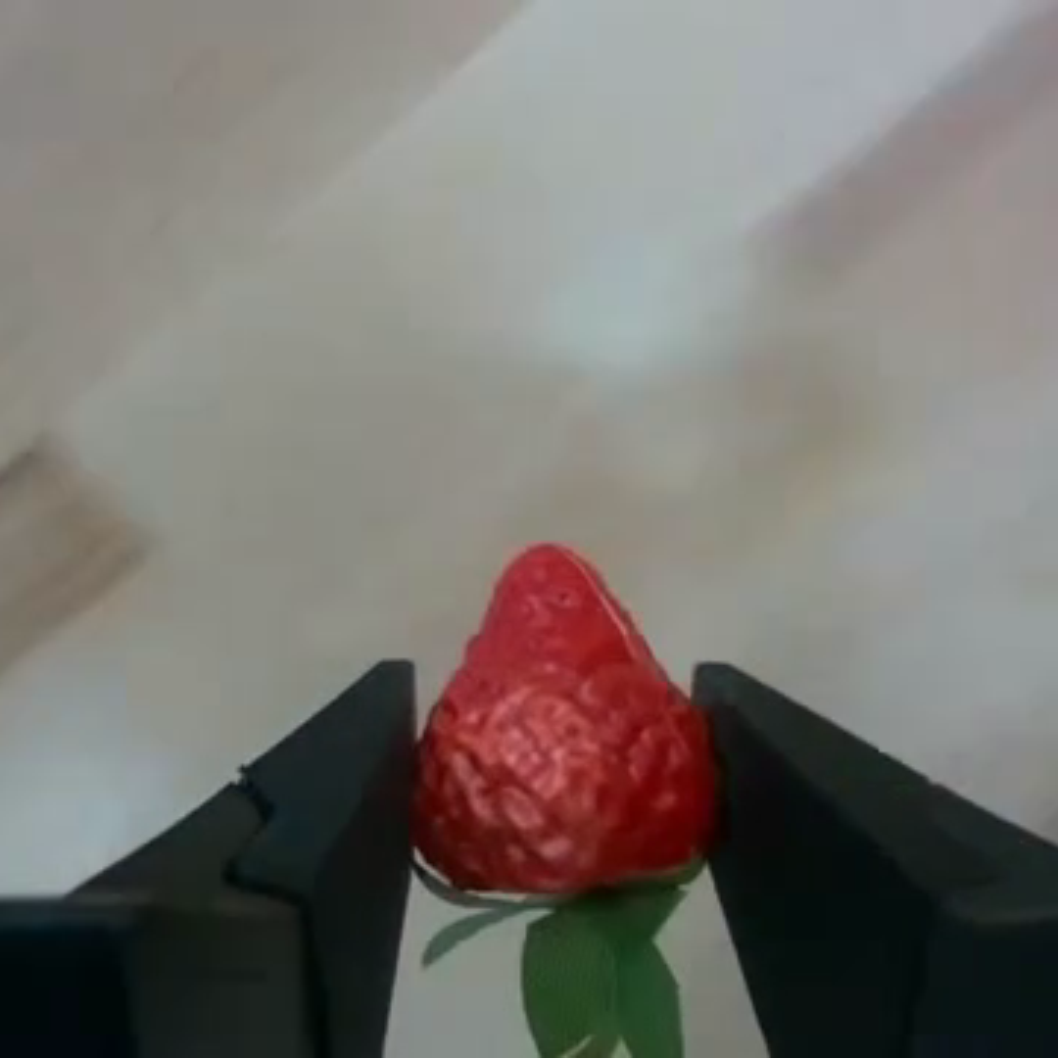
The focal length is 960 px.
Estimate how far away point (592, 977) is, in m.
0.093
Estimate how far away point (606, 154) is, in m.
0.136
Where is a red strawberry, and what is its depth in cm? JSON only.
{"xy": [562, 806], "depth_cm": 8.7}
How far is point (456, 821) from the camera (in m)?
0.090
